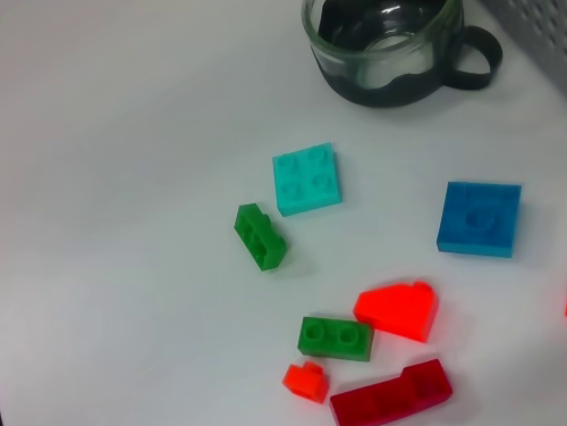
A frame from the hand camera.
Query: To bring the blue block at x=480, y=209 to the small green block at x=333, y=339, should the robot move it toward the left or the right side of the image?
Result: Left
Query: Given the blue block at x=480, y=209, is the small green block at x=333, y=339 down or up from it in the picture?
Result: Down
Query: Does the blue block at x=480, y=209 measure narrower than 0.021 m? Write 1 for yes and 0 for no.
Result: 0
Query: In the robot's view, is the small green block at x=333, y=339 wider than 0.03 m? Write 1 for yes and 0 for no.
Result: 0
